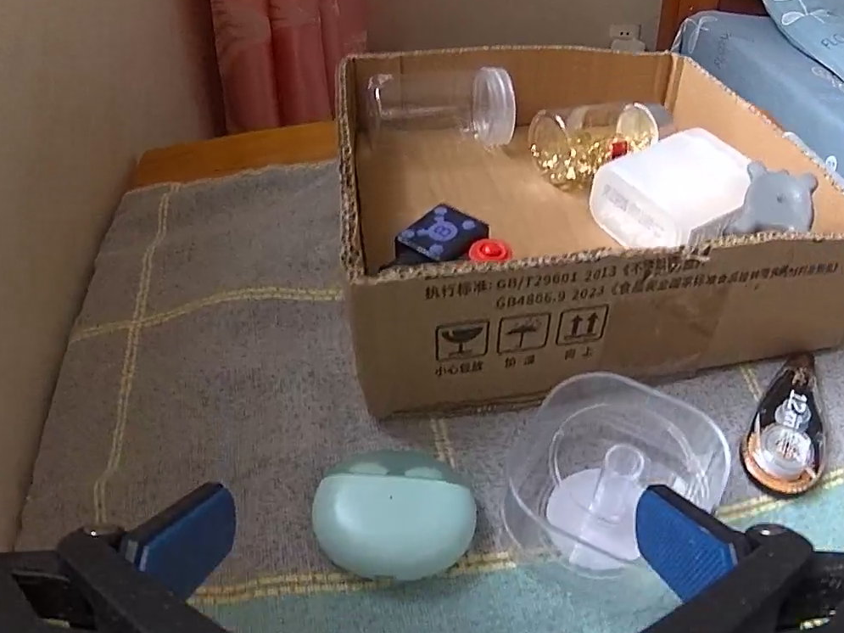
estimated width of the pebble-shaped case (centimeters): 6.0
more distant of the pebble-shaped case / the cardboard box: cardboard box
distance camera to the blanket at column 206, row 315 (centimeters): 31.3
